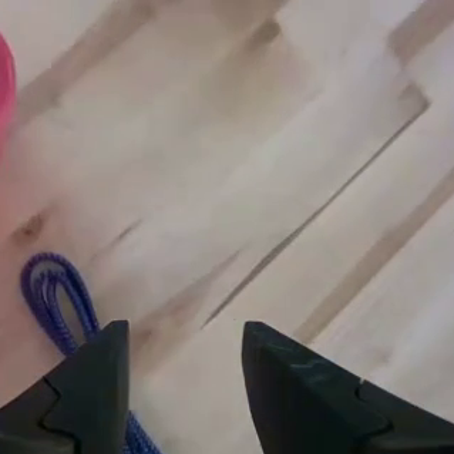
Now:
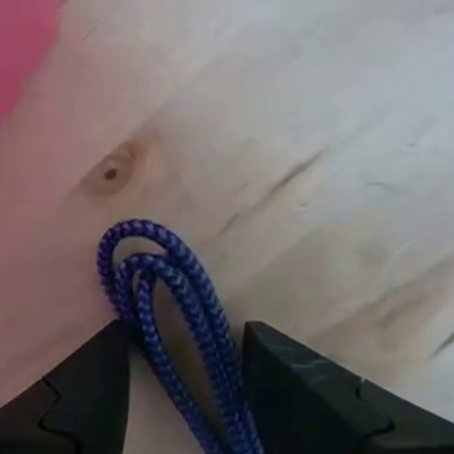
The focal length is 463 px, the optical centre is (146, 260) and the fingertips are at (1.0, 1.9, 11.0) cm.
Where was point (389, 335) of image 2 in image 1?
[178, 318]
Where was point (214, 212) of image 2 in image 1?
[83, 254]
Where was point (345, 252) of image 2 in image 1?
[151, 274]
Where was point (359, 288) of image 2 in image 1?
[159, 294]
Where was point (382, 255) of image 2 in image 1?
[168, 276]
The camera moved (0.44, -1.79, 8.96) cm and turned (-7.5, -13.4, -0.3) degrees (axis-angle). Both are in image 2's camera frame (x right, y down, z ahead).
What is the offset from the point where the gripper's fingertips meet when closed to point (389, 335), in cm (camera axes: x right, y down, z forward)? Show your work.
Match in image 1: (178, 318)
Lens distortion: small
Without the rotation = (178, 318) rotated by (7.5, 13.4, 0.3) degrees = (290, 259)
Shift in x = 290 - 389 = -99 px
Pixels from centre = 290 - 146 = 144 px
Depth = (focal length * move right - pixels from centre * move ahead) / shift = (463 * 0.44 - 144 * 8.96) / (-99) = (203.72 - 1290.24) / (-99) = -1086.52 / (-99) = 11.0 cm
Right of the camera = (x - centre x) * depth / focal length = (389 - 146) * 11.0 / 463 = 5.8 cm
Down from the camera = (y - centre y) * depth / focal length = (335 - 260) * 11.0 / 463 = 1.8 cm
Offset = (right, down, depth) - fingertips = (5.8, 1.8, 11.0) - (1.0, 1.9, 11.0) = (4.8, -0.1, 0.0) cm
Between the fingers? maybe
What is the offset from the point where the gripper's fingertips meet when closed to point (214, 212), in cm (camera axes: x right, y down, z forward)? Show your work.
Match in image 1: (83, 254)
Lens distortion: small, but the parallax is too slight for a reliable depth
Depth by eye ≈ 10.3 cm
Right of the camera = (x - centre x) * depth / focal length = (214 - 146) * 10.3 / 463 = 1.5 cm
Down from the camera = (y - centre y) * depth / focal length = (212 - 260) * 10.3 / 463 = -1.1 cm
Offset = (right, down, depth) - fingertips = (1.5, -1.1, 10.3) - (1.0, 1.9, 11.0) = (0.5, -3.0, -0.7) cm
Between the fingers? no
